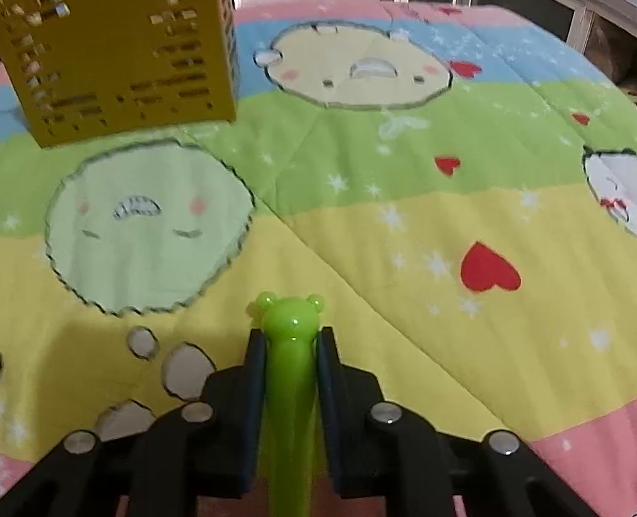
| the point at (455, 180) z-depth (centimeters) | 18.3 |
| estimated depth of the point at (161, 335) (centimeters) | 14.0 |
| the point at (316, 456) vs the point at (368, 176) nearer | point at (316, 456) |
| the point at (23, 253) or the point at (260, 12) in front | point at (23, 253) |
